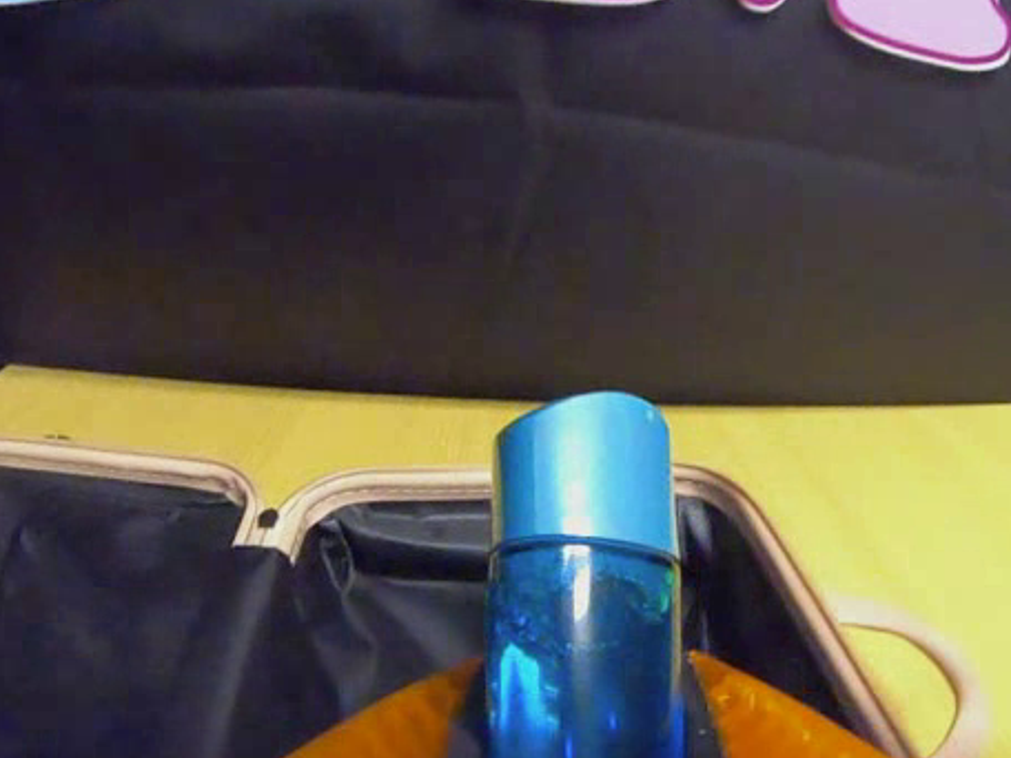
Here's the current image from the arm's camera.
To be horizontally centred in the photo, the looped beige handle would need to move left.
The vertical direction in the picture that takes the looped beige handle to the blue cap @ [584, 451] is up.
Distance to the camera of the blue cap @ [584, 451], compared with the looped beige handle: closer.
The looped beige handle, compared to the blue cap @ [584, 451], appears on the right side in the image.
